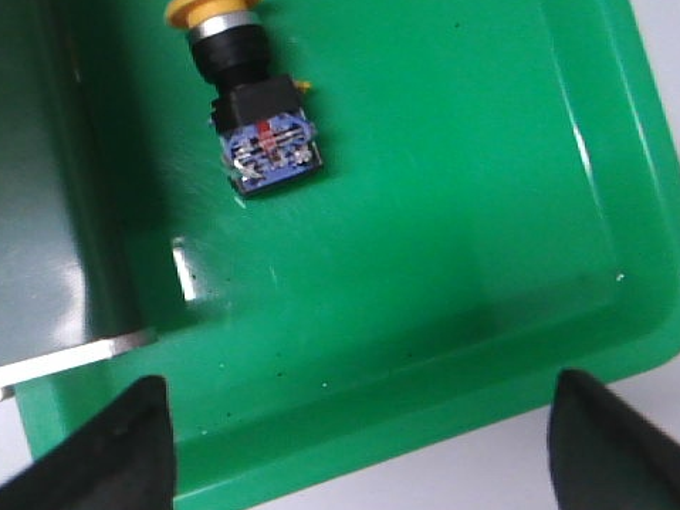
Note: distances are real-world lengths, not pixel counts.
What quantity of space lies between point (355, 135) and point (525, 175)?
0.077m

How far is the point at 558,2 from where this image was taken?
29.8 centimetres

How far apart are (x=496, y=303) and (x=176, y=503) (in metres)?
0.149

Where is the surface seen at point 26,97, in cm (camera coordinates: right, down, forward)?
(-9.6, -4.8, 21.7)

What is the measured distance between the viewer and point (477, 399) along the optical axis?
0.264m

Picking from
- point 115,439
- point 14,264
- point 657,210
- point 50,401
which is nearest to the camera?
point 115,439

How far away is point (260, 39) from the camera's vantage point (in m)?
0.270

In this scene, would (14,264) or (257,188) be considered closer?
(14,264)

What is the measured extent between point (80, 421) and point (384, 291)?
0.126 metres

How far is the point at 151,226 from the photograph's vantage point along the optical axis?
0.284 meters

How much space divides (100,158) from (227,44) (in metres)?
0.068

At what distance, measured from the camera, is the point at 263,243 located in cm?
29.1

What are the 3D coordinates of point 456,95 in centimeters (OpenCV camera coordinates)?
(5.1, -7.0, 30.4)

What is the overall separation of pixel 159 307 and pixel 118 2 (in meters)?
0.126

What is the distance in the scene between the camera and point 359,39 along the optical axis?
303 millimetres

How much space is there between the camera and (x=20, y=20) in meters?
0.219

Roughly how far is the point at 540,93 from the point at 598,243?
71 millimetres

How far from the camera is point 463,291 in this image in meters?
0.298

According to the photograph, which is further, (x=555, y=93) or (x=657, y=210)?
(x=555, y=93)

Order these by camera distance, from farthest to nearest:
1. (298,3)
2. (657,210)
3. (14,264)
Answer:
(298,3)
(657,210)
(14,264)

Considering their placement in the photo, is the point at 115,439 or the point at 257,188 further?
the point at 257,188

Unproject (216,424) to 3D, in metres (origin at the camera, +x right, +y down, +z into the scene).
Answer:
(-0.049, 0.067, 0.283)

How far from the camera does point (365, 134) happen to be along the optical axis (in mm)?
299
